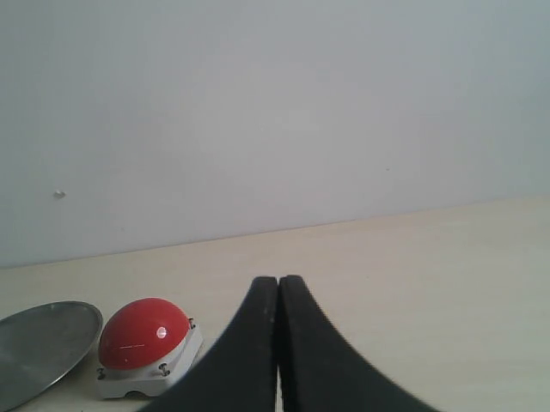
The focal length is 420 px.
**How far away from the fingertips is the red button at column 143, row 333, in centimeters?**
33.0 cm.

